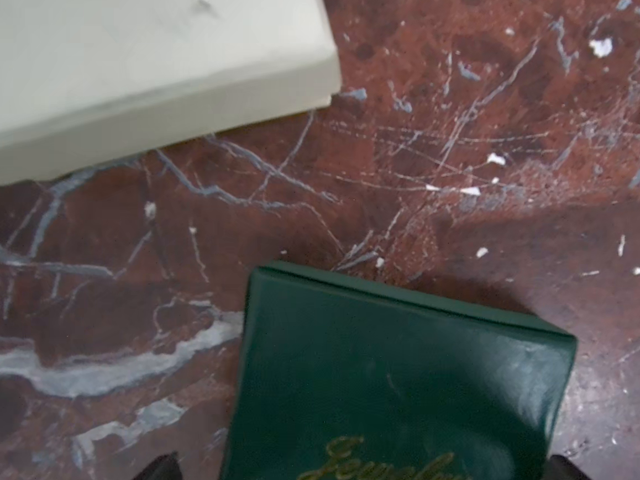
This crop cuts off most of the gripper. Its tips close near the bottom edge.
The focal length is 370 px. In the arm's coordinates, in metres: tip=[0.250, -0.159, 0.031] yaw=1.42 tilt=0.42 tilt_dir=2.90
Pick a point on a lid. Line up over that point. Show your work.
Lid: at (382, 396)
Going straight down, the gripper lands at: (365, 477)
Offset right in the image ≈ 0.004 m
Offset up in the image ≈ 0.021 m
Image right, in the arm's axes = (cos(yaw), sin(yaw)) = (cos(1.42), sin(1.42)) = (0.150, 0.989)
Image up, in the arm's axes = (-sin(yaw), cos(yaw)) = (-0.989, 0.150)
Move = offset right * image right + offset up * image up = 0.004 * (0.150, 0.989) + 0.021 * (-0.989, 0.150) = (-0.020, 0.007) m
Goal = tip + move = (0.250, -0.159) + (-0.020, 0.007) = (0.230, -0.152) m
Length of the move = sqrt((-0.020)^2 + 0.007^2) = 0.021 m
Lined up before moving (within 0.02 m)? 0.021 >= 0.02, so no
